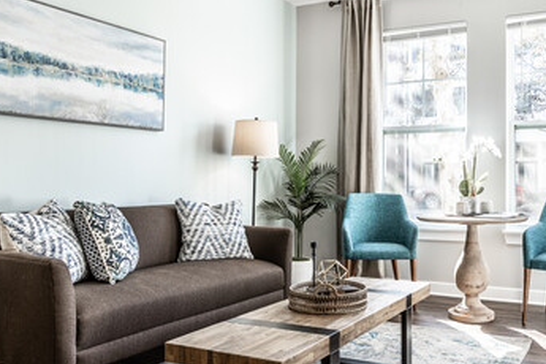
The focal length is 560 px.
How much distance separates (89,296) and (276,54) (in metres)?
3.28

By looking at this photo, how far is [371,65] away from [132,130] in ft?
7.19

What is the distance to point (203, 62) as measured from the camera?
450cm

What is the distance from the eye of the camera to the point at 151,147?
404cm

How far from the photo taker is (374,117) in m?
4.92

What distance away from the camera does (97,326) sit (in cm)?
254

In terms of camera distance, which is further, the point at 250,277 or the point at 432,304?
the point at 432,304

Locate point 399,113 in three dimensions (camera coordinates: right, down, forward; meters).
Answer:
(1.16, -0.63, 4.99)

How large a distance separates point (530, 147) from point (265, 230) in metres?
2.27

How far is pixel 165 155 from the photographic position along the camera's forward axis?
4.15m

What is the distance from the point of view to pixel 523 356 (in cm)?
288

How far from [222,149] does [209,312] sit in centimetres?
183

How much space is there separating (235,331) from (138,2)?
265cm

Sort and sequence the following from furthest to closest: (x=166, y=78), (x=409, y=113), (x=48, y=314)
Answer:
(x=409, y=113), (x=166, y=78), (x=48, y=314)

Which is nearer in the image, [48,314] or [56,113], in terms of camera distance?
[48,314]

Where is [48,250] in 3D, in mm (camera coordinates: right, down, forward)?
(-1036, 330, 2820)

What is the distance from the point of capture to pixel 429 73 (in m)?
4.83

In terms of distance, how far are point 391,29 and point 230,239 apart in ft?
8.28

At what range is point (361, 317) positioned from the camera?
2.24m

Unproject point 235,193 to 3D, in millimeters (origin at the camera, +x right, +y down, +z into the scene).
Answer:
(-299, 105, 4810)

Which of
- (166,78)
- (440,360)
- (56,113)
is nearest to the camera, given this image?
(440,360)

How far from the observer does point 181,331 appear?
9.80 feet

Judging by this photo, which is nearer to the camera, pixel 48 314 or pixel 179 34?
pixel 48 314
